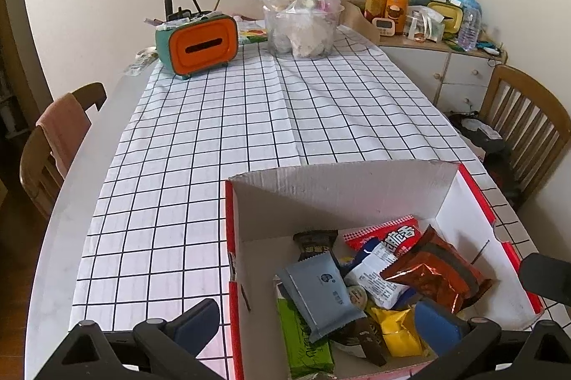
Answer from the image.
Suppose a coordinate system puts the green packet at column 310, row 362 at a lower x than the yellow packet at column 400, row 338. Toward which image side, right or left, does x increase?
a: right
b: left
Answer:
a: right
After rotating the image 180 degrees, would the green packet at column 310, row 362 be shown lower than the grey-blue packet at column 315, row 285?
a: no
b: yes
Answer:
a: no
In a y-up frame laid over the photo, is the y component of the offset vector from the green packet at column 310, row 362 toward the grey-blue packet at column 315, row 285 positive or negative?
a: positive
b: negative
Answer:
a: positive
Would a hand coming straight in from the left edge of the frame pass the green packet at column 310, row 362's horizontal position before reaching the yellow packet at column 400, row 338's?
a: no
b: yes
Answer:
b: yes
